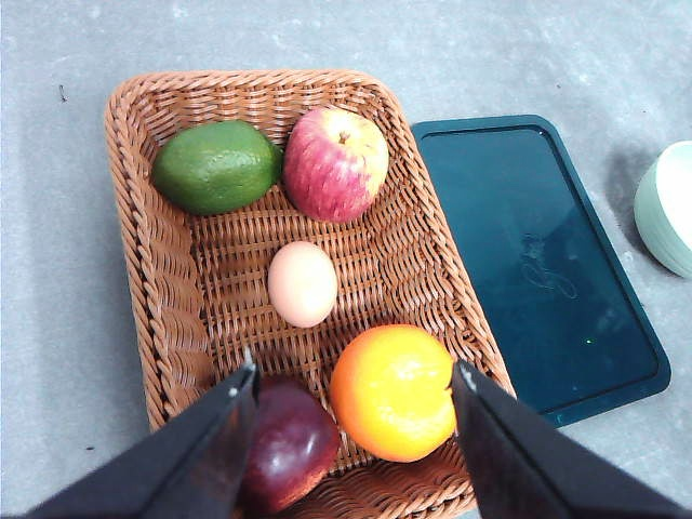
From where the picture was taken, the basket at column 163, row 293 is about 271 millimeters away.
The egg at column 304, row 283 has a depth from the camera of 304 millimeters.
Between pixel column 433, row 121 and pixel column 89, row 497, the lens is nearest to pixel column 89, row 497.
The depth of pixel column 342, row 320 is 343 millimeters.
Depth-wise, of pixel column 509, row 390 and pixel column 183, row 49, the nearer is pixel column 509, row 390.
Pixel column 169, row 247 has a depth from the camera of 299 millimeters.
